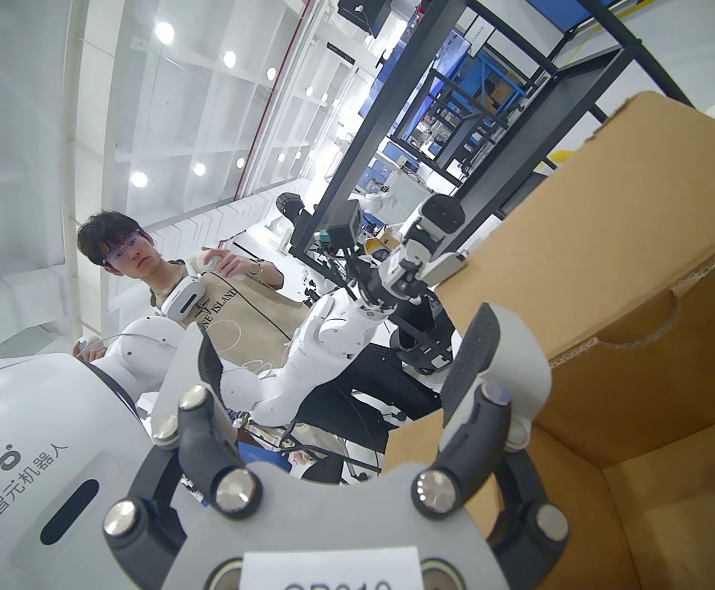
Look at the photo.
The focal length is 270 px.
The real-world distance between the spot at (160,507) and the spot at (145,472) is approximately 1.0 centimeters.
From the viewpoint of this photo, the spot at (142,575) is 5.3 centimeters away.
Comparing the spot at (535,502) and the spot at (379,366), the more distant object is the spot at (379,366).
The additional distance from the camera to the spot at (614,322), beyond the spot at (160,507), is 10.2 centimeters.
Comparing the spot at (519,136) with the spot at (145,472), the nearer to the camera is the spot at (145,472).
